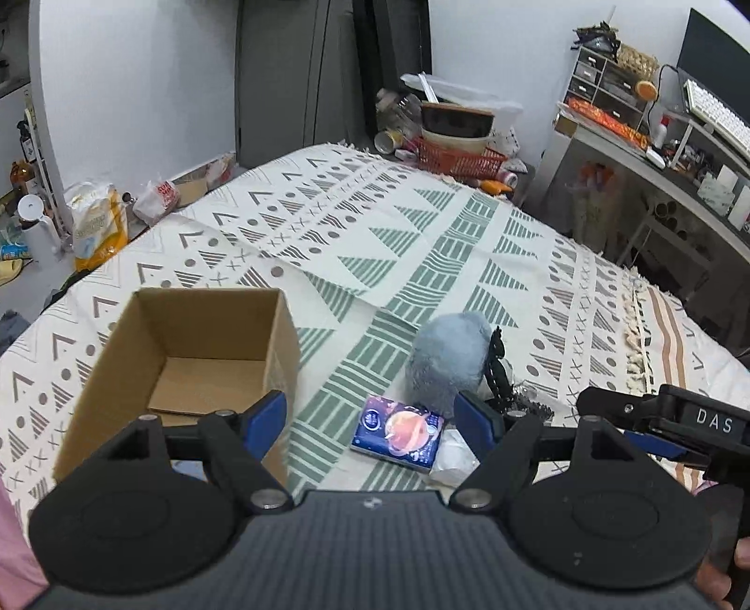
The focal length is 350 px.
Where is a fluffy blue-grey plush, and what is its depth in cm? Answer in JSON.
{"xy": [445, 362], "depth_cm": 27.8}
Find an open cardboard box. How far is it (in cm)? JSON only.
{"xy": [186, 357], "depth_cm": 33.0}
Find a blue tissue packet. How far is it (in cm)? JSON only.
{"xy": [399, 432], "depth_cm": 27.7}
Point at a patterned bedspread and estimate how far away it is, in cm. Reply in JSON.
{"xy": [421, 226], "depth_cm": 53.4}
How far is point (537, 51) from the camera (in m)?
0.708
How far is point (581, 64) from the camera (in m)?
0.581
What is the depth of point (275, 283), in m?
0.411
